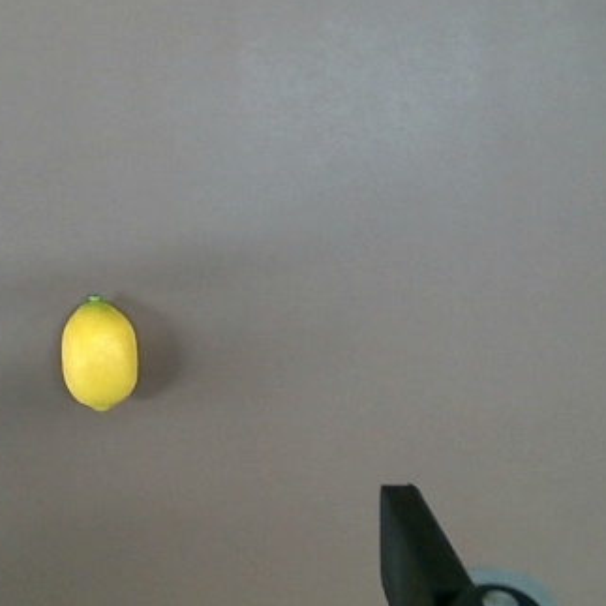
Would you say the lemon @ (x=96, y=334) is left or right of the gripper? My answer: left.
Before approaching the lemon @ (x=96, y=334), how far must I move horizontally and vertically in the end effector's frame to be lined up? The gripper should go 0.080 m to the left and 0.067 m down.
